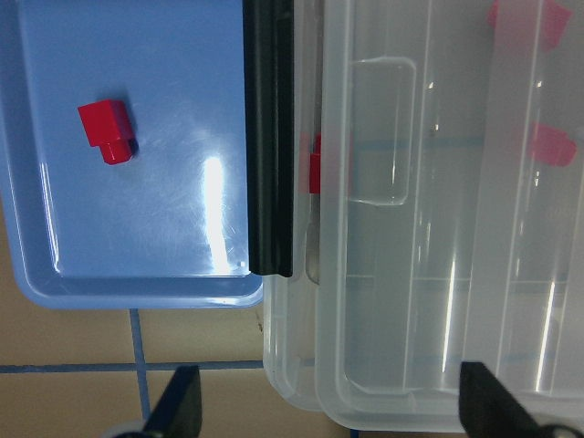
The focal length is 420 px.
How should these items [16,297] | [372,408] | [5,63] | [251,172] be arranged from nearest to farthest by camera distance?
[251,172], [372,408], [5,63], [16,297]

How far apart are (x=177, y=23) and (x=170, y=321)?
0.306m

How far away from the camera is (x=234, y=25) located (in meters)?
0.398

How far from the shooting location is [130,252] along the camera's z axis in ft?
1.472

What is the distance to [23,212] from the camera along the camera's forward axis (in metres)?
0.421

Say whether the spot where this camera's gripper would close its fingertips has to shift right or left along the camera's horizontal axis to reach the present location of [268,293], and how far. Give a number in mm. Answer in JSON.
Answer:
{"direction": "left", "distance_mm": 29}

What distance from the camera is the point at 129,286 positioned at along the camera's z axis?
0.446 metres

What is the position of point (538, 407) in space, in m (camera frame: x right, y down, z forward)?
(0.166, 0.127, 0.286)

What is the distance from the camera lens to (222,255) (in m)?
0.448

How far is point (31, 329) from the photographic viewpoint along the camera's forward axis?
47.2cm

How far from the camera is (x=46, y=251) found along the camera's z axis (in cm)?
44.3

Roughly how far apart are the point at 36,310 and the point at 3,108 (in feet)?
0.714

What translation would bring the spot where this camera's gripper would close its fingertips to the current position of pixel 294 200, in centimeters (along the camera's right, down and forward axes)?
(-1.3, -7.0, 8.9)

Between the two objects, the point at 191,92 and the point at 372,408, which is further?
the point at 191,92

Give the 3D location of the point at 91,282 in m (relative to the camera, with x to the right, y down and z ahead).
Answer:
(-0.216, 0.066, 0.450)

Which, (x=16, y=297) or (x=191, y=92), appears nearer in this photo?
(x=191, y=92)

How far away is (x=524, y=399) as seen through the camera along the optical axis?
29.2 cm

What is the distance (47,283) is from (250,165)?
1.038ft

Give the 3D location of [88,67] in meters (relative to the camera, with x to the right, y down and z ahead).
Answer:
(-0.200, -0.149, 0.409)

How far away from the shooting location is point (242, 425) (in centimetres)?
49.4

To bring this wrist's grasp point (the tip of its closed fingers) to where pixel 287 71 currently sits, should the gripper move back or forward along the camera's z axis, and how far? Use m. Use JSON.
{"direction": "forward", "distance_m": 0.072}

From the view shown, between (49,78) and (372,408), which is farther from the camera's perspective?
(49,78)

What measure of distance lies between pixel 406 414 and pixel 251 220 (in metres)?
0.166

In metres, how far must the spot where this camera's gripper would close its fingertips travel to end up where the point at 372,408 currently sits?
0.144

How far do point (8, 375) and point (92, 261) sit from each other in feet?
0.593

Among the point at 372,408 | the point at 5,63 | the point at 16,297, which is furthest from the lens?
the point at 16,297

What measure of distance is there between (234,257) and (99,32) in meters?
0.254
